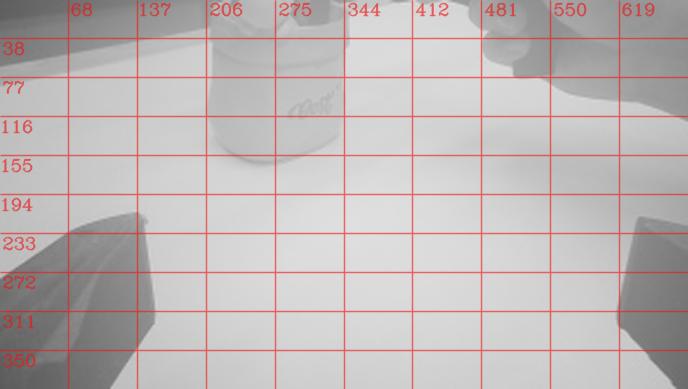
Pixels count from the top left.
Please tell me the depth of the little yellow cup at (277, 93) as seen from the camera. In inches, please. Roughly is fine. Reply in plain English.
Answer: Roughly 10 inches from the viewpoint.
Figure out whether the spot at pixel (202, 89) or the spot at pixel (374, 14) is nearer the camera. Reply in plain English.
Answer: The spot at pixel (202, 89) is closest.
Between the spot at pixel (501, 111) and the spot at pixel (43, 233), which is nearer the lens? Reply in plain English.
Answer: That would be the spot at pixel (43, 233).
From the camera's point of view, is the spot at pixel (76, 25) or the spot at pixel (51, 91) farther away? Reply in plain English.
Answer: I think the spot at pixel (76, 25).
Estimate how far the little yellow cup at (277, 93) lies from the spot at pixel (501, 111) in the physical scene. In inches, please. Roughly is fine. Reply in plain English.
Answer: Roughly 7 inches in a straight line.
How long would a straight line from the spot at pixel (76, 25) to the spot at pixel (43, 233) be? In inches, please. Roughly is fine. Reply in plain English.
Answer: The distance is about 62 inches.
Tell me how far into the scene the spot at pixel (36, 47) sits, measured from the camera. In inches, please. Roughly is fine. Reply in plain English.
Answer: Its depth is about 58 inches.
